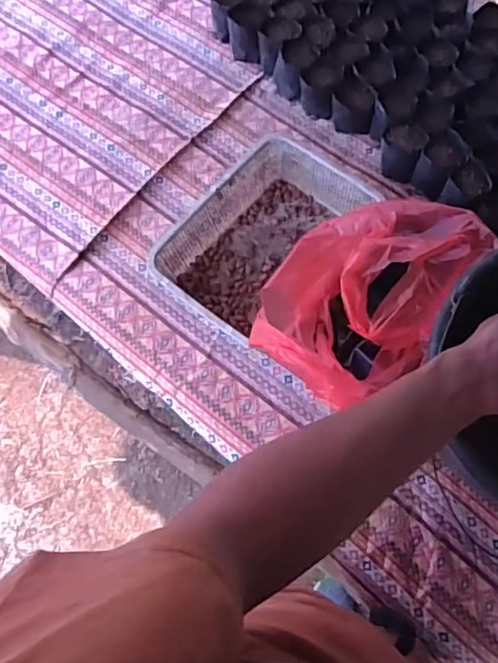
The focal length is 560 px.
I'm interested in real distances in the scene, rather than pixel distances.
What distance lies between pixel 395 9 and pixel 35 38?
2.070 feet

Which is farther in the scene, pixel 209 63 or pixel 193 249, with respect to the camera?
pixel 209 63

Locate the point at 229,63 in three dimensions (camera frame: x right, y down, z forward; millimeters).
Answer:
(-30, -468, 981)

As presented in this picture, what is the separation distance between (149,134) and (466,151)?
1.659ft

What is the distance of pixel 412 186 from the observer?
85.4 cm

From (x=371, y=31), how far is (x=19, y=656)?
954mm

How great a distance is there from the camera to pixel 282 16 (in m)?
0.92

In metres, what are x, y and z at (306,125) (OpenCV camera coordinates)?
(0.098, -0.344, 0.924)

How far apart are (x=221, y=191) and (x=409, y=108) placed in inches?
12.48

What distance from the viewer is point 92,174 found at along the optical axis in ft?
3.02

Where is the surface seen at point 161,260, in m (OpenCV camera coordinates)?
(-0.117, -0.099, 0.789)

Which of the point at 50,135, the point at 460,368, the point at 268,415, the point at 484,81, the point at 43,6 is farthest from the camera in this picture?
the point at 43,6

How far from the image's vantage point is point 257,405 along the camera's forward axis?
2.506 feet

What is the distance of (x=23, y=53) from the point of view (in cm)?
102.9

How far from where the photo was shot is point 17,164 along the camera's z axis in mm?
939

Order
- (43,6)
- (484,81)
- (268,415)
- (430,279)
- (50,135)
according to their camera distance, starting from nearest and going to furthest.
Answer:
(430,279), (268,415), (484,81), (50,135), (43,6)

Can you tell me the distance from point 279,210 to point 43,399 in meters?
1.07

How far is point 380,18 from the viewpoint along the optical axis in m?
0.91

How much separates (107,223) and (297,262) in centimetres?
33.7

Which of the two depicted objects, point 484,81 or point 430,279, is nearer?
point 430,279

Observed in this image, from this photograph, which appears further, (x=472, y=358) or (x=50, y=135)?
(x=50, y=135)

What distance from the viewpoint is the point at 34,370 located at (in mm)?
1697

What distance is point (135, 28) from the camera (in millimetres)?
1030
